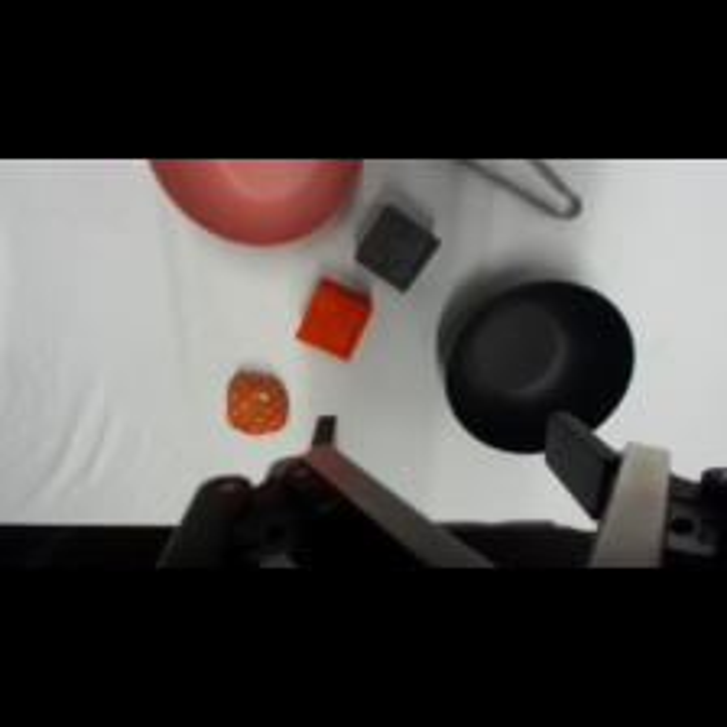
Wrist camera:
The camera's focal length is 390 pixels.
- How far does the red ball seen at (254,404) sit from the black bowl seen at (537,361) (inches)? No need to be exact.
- 12 in
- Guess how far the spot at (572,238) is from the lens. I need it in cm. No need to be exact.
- 38 cm
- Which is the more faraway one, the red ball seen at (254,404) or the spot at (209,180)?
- The red ball seen at (254,404)
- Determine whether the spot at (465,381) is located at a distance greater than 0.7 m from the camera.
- Nope
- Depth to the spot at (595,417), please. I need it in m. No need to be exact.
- 0.39 m
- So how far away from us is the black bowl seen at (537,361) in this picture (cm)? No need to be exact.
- 43 cm
